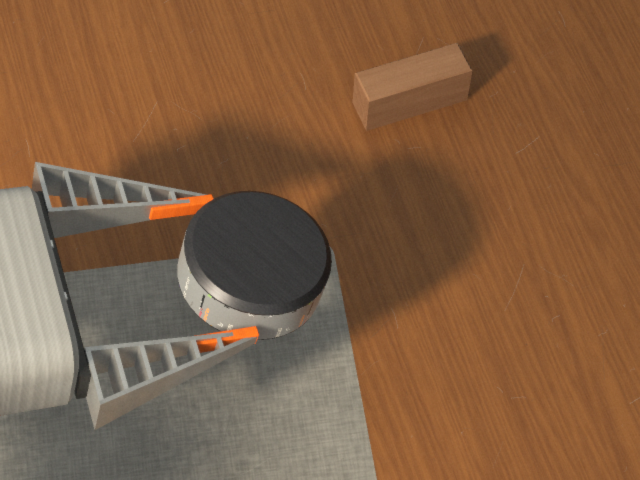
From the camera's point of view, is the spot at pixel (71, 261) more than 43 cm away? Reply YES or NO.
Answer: YES.
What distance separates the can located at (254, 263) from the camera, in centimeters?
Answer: 88 cm.
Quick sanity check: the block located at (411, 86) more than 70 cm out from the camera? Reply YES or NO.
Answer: YES.
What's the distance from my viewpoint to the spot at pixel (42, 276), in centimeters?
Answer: 83 cm.
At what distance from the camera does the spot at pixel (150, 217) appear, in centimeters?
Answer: 90 cm.
